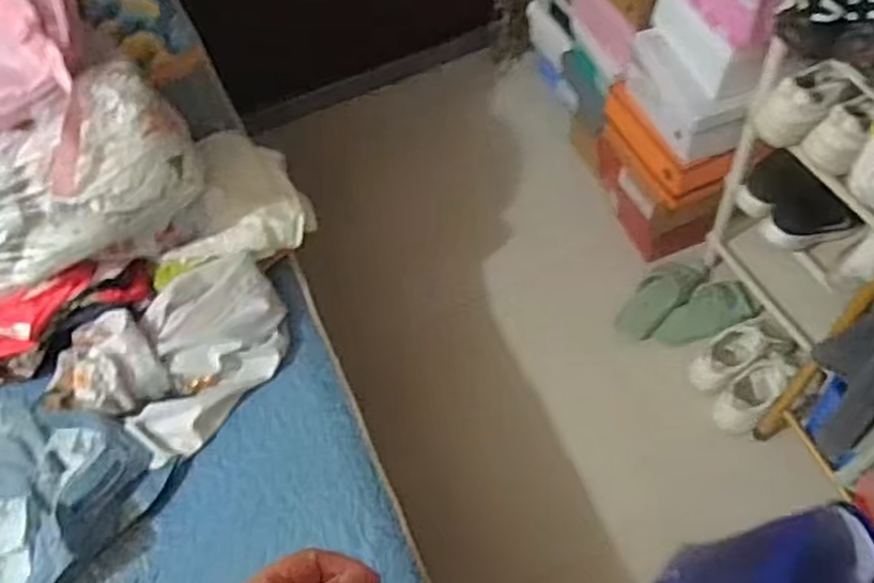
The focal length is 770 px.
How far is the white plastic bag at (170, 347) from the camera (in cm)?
119.6
